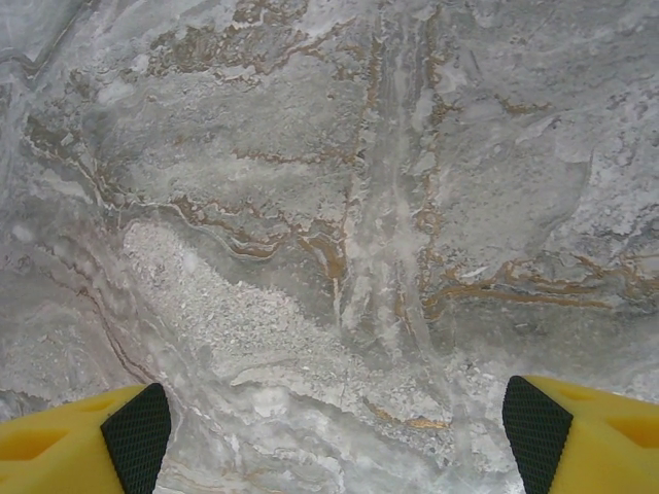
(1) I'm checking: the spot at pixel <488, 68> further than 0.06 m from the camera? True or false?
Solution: True.
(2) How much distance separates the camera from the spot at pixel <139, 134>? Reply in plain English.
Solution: Somewhere near 0.260 m.
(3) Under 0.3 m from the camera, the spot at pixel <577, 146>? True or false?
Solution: True.
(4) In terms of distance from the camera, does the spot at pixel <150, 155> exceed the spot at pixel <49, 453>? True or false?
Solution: True.
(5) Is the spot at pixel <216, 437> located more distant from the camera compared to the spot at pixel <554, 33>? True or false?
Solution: True.
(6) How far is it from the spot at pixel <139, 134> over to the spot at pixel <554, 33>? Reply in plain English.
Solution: The distance is about 0.236 m.
